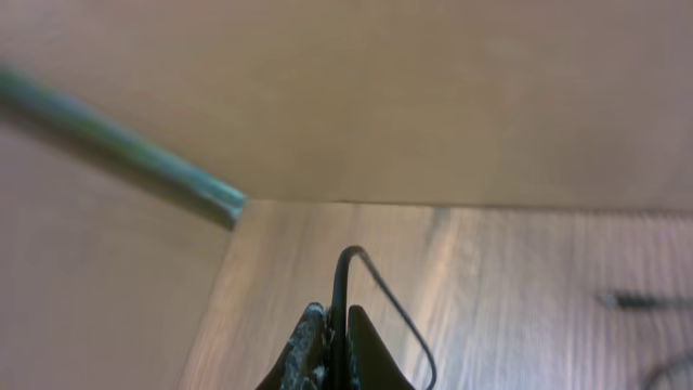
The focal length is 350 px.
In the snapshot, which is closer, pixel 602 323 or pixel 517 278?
pixel 602 323

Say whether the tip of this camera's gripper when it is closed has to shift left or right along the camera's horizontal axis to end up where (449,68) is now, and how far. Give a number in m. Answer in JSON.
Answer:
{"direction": "right", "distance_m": 0.070}

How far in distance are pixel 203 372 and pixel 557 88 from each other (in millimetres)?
617

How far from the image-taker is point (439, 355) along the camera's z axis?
403 mm

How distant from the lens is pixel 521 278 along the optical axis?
392 mm

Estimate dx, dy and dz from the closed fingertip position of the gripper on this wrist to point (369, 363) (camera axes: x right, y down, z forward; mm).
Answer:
(5, -4, -32)

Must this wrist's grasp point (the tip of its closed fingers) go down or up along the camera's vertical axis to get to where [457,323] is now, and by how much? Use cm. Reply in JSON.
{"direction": "down", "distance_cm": 11.7}

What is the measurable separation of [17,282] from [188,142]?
25.1 centimetres

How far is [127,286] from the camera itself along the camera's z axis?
508 millimetres

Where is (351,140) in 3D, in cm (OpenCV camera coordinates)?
(0.8, -5.3, 35.4)

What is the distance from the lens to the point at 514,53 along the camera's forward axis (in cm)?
20.8

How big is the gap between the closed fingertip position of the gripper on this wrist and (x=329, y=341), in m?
0.02

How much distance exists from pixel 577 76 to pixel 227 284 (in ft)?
1.92

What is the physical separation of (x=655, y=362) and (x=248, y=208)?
1.956 feet

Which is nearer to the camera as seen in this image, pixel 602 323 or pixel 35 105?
pixel 602 323

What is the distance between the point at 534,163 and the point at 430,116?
113 millimetres

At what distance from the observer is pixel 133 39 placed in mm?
277

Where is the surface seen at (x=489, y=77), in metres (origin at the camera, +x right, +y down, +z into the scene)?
(0.096, -0.076, 0.230)

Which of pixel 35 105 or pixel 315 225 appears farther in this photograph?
pixel 315 225

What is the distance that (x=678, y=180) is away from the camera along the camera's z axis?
11.46 inches

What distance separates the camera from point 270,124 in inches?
14.22

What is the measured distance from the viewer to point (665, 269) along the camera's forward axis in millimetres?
334

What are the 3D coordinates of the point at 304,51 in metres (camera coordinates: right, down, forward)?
(-0.027, -0.100, 0.247)

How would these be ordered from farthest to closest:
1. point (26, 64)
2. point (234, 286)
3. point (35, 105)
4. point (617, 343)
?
point (234, 286)
point (35, 105)
point (26, 64)
point (617, 343)

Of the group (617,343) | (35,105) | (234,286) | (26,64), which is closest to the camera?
(617,343)

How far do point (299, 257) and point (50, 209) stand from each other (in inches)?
13.07

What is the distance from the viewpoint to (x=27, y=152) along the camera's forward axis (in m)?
0.41
